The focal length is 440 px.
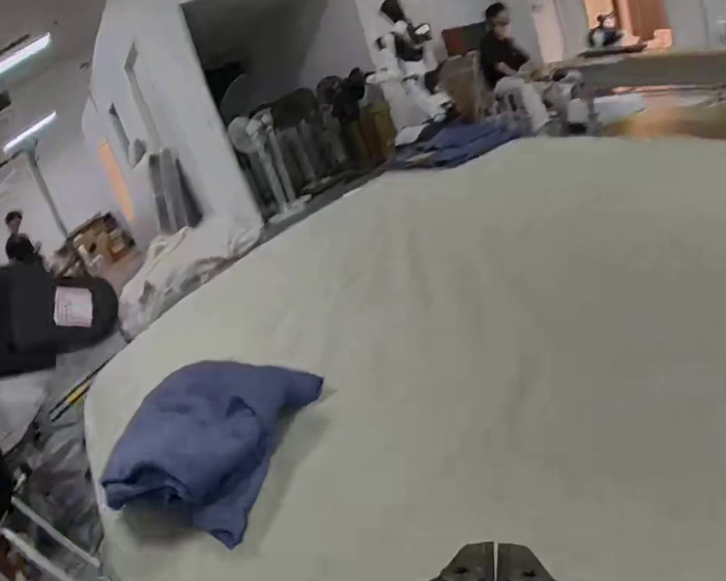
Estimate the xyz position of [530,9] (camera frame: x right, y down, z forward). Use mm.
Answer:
(1914, -3839, 4937)

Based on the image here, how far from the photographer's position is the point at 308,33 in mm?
5280

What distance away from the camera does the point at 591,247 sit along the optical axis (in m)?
0.461

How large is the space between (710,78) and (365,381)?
4.708 ft

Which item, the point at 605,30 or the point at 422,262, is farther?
the point at 605,30

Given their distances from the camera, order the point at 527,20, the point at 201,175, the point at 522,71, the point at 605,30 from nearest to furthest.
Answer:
the point at 605,30 < the point at 522,71 < the point at 201,175 < the point at 527,20

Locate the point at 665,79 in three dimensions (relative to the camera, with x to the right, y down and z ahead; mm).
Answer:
(918, -742, 1121)

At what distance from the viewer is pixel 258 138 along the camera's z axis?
4235mm

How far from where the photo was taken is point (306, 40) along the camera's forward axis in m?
5.377

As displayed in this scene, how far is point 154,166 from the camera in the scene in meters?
4.091

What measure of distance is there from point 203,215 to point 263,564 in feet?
14.444

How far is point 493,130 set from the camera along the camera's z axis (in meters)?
1.106

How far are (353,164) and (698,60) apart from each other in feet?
14.535

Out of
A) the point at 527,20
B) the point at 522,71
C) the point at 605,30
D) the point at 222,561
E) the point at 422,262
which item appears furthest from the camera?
the point at 527,20

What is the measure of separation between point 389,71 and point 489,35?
95.4cm

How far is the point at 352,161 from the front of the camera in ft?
17.030

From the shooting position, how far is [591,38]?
9.186ft

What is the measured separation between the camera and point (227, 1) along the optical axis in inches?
164.26

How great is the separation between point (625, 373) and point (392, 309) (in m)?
0.278

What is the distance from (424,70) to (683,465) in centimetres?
402.3

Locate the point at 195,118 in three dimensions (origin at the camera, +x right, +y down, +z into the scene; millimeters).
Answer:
(-1635, -1598, 3907)

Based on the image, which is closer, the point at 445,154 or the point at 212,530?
the point at 212,530

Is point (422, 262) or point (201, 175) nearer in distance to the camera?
point (422, 262)
